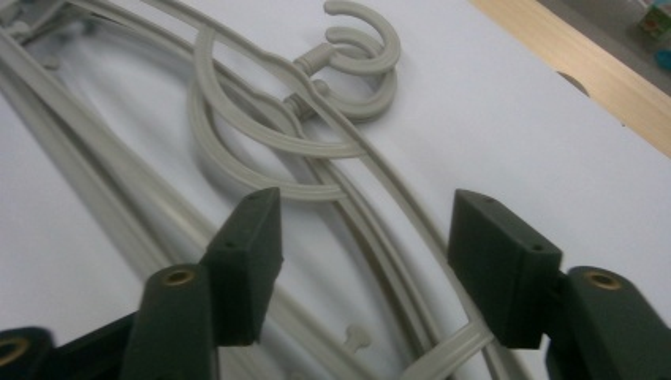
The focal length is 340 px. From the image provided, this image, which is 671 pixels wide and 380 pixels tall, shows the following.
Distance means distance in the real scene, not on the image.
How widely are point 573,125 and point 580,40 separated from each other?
13.3 centimetres

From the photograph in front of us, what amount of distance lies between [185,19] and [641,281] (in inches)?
12.85

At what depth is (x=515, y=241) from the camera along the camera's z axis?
74 millimetres

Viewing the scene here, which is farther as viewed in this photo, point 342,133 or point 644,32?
point 644,32

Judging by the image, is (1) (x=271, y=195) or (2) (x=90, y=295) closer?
(1) (x=271, y=195)

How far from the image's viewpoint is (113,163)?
19.2 cm

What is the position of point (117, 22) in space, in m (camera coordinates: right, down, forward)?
(-0.146, -0.114, 0.230)

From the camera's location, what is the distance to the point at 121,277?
0.556 feet

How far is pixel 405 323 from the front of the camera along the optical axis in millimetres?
172

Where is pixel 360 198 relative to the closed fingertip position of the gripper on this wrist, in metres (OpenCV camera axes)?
(0.006, -0.004, 0.081)

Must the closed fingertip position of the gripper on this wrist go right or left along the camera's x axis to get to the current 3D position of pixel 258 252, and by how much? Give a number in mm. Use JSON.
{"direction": "left", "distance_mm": 26}

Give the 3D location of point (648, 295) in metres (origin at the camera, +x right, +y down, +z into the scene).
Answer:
(0.176, 0.058, 0.191)

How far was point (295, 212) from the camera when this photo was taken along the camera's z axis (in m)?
0.193

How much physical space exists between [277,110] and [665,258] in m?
0.247

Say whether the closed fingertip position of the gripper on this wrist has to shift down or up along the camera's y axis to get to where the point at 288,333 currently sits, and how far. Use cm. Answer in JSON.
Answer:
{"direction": "down", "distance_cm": 5.9}

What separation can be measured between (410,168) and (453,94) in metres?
0.074

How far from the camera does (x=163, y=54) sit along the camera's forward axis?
0.761ft

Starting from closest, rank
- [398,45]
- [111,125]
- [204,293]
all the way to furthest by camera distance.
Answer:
1. [204,293]
2. [111,125]
3. [398,45]

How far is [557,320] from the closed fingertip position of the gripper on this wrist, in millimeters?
59

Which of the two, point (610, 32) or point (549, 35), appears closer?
point (549, 35)

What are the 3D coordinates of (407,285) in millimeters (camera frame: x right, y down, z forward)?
(38, 49, 177)

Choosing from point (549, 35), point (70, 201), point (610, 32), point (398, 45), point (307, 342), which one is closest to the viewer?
point (307, 342)

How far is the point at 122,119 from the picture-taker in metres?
0.207

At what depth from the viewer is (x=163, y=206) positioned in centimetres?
18.6

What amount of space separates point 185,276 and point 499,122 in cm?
23.2

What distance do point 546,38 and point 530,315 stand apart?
32.5 centimetres

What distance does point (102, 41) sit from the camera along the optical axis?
23.0 centimetres
